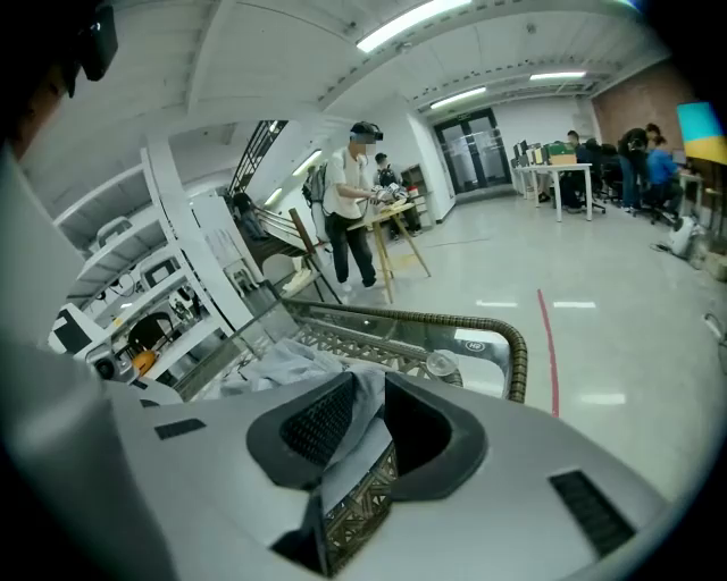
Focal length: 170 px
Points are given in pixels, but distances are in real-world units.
The estimated distance from the point at x=266, y=262 to the point at x=412, y=355 is 1.82 metres.
As the crow flies, the point at x=258, y=180 to the point at x=429, y=330 is 6.06 metres.
Measured from the camera, the point at x=258, y=180 is 4.11 metres away.
